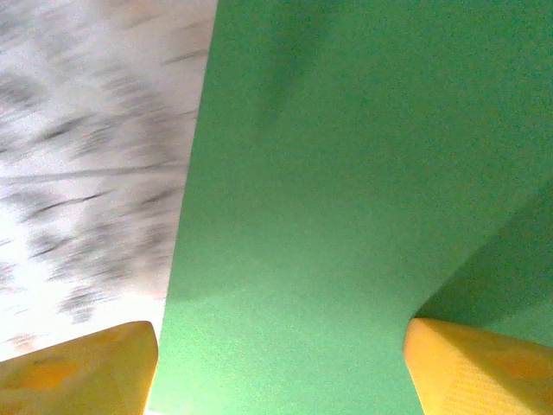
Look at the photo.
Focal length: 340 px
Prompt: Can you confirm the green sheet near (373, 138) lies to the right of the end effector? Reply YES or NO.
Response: YES

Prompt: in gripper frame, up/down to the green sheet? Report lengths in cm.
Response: up: 5.4 centimeters

